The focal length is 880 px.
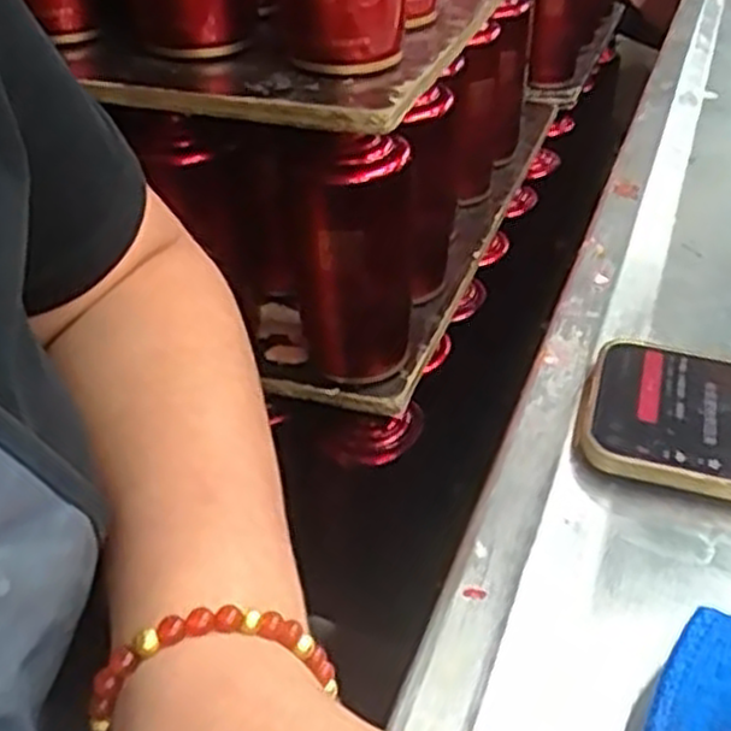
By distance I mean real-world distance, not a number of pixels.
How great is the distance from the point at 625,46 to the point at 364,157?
48.69 inches

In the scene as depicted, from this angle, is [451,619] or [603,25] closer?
[451,619]

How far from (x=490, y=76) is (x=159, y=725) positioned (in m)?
0.639

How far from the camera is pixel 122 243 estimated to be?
0.327m

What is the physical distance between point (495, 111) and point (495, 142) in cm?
3.4

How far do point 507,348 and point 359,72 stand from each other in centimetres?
47.3

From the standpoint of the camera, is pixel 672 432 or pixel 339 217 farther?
pixel 339 217

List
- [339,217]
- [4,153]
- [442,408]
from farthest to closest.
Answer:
1. [442,408]
2. [339,217]
3. [4,153]

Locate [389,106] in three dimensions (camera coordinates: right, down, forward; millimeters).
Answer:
(14, -147, 488)

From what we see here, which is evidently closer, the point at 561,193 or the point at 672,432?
the point at 672,432

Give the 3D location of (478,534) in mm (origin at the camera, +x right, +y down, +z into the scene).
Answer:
(39, 57, 306)

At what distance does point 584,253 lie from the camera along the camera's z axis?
447 millimetres

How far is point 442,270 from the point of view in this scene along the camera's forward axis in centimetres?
71.3

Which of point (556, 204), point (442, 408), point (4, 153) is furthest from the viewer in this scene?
point (556, 204)

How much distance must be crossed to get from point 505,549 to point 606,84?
1.123 meters

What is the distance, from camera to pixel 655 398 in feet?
1.139

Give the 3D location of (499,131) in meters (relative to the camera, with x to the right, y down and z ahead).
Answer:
(0.127, -0.223, 0.812)

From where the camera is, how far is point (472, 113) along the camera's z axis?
73.7cm

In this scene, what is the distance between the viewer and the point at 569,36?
1012 millimetres

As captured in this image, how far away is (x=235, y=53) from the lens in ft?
1.807

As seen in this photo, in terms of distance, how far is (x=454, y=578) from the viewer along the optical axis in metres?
0.291

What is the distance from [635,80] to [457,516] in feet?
3.715

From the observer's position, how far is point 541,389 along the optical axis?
36.2 centimetres
